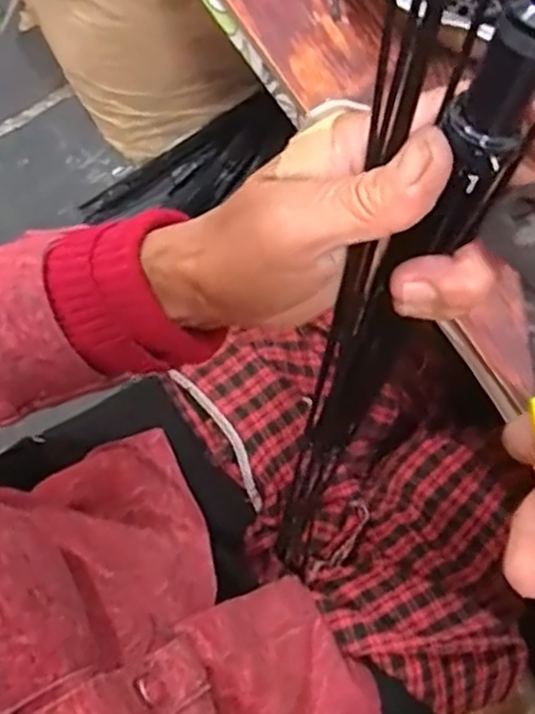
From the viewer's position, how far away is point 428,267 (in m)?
0.240

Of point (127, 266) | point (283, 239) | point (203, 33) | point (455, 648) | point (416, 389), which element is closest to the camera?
point (283, 239)

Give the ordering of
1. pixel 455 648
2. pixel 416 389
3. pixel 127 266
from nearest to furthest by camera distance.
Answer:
pixel 127 266
pixel 455 648
pixel 416 389

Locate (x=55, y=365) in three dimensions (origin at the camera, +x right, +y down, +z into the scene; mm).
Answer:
(-88, 3, 320)

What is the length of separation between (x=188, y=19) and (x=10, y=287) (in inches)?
30.16

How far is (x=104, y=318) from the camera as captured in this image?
29.6 centimetres

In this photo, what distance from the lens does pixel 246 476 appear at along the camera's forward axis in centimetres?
55.6

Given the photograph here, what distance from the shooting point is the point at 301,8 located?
441mm

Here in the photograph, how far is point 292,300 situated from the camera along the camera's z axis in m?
0.262

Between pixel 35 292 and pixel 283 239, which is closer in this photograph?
pixel 283 239

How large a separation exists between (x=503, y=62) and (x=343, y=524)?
1.476 ft

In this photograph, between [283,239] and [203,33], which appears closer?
[283,239]

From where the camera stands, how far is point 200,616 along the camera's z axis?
41.1 cm

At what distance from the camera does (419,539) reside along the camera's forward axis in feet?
1.956

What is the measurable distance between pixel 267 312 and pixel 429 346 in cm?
40.4

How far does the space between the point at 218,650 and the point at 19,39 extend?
1.306 meters

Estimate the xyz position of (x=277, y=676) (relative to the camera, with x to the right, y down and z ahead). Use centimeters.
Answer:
(0.8, 17.9, 43.1)

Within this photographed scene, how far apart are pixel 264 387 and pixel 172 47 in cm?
63.2

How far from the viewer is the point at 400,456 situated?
62.7 centimetres

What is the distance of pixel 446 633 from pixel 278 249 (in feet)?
1.317

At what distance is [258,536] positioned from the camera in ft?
1.862

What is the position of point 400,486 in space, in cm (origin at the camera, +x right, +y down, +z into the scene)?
(11.3, 10.7, 61.7)

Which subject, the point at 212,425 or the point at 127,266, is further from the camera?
the point at 212,425
